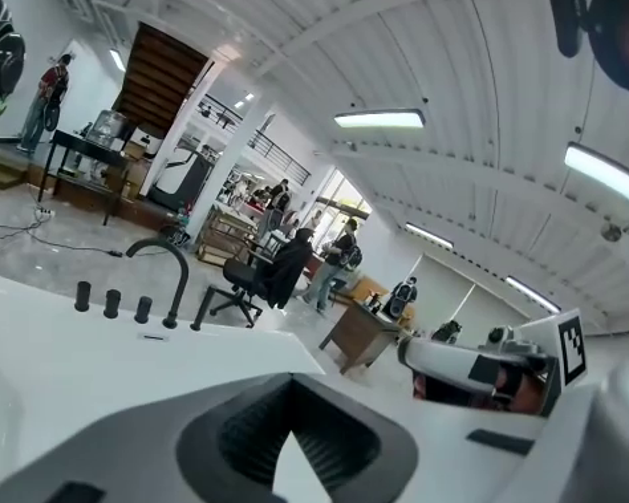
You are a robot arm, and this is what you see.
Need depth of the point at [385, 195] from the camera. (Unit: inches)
around 176.6 in
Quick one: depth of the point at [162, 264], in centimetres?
around 173.8 cm
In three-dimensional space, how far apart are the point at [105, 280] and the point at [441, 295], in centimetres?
around 622.7 cm
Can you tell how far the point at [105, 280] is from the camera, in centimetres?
around 102.0 cm
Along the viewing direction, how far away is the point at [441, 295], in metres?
around 4.812 m
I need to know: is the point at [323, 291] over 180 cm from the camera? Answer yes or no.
yes
